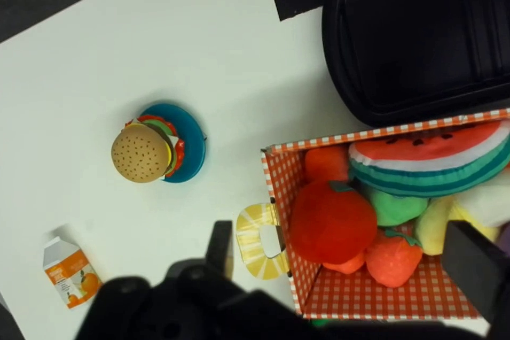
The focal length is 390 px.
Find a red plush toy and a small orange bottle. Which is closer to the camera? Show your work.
Red plush toy: at (335, 225), depth ~ 33.8 cm
Small orange bottle: at (63, 269), depth ~ 55.8 cm
Depths: 33.8 < 55.8
Answer: red plush toy
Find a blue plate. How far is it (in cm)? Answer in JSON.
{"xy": [193, 148], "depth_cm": 47.2}
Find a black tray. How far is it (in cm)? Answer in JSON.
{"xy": [452, 54], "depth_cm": 37.4}
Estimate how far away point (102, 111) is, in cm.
50.7
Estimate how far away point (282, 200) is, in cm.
36.9
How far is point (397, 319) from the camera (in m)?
0.371
